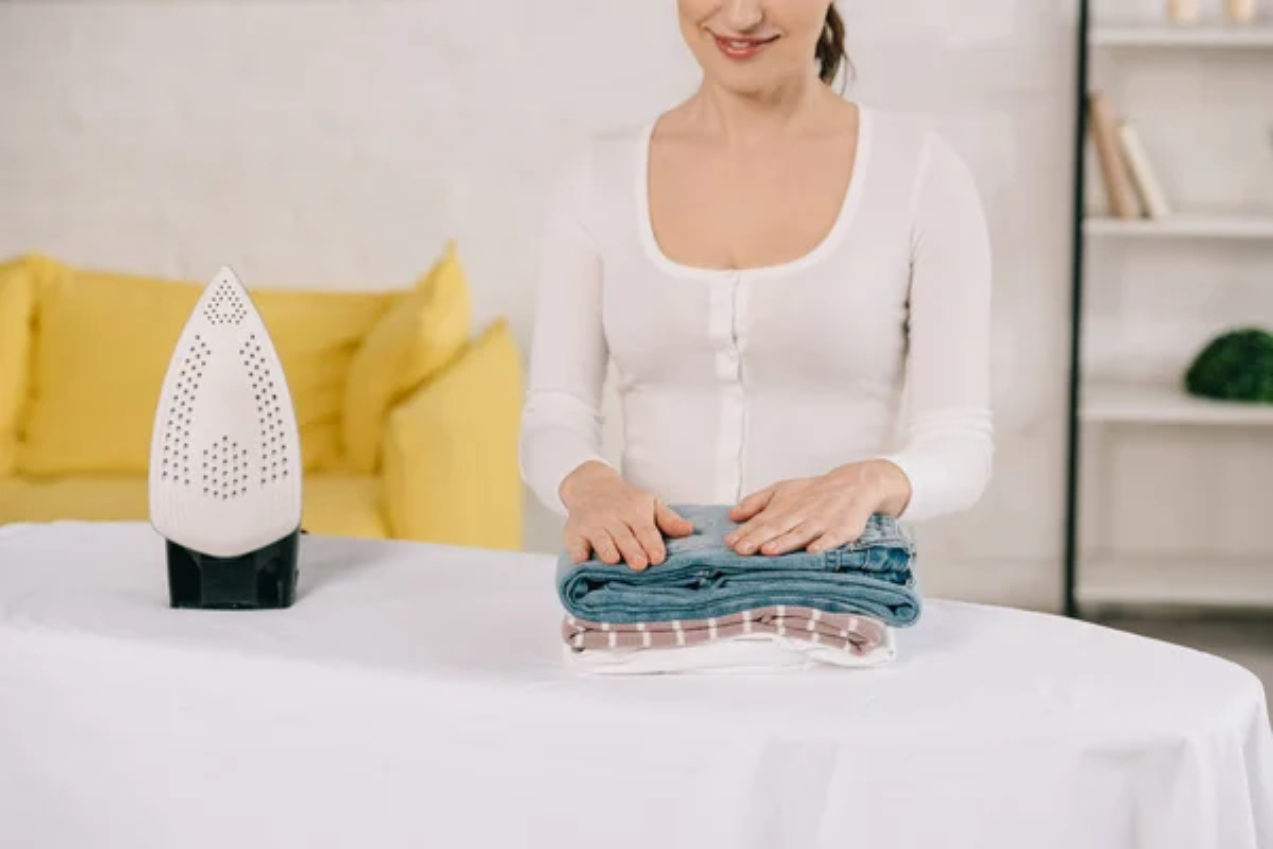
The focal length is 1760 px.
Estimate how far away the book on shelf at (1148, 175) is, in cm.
388.1
